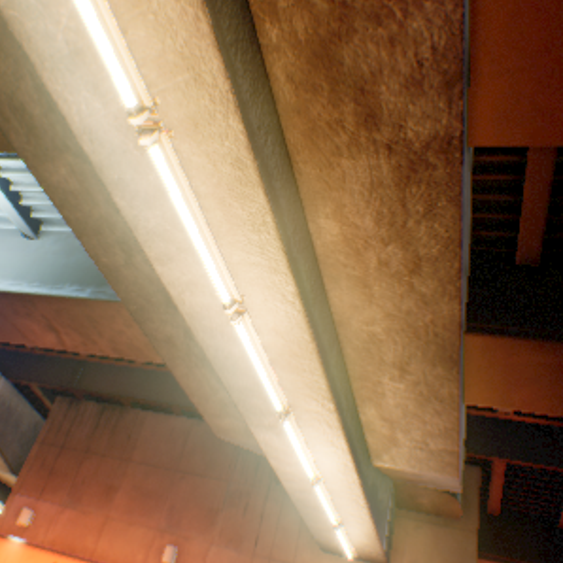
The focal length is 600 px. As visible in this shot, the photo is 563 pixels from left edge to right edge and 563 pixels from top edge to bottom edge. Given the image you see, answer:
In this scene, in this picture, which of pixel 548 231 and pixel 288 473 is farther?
pixel 288 473

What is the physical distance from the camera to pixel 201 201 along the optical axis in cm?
506

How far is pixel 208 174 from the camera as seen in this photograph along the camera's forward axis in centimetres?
477

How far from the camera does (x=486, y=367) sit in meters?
8.98

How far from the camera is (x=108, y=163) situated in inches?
194

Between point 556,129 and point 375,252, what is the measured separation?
193 centimetres

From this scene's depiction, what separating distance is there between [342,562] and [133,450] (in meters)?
6.38

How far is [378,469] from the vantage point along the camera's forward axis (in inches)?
463

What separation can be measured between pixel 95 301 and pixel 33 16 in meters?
6.92

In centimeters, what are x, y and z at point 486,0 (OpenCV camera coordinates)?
(155, -216, 464)

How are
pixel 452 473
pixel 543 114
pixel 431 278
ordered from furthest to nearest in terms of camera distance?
pixel 452 473 > pixel 431 278 > pixel 543 114

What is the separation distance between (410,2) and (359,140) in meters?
1.25

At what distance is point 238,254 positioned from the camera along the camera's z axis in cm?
556

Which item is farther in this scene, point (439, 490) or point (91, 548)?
point (91, 548)

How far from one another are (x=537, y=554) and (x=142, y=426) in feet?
36.5

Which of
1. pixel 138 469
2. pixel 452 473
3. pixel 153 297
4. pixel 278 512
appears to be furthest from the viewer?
pixel 138 469

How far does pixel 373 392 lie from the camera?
8594 millimetres

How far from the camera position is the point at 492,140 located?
5697 millimetres

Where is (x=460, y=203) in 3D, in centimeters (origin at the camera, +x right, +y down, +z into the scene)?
(151, -69, 527)

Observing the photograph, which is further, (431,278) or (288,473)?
(288,473)

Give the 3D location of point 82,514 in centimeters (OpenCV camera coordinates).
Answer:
(-536, 618, 1613)

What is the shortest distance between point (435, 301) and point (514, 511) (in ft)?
44.0

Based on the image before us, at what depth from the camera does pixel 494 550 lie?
17010 millimetres
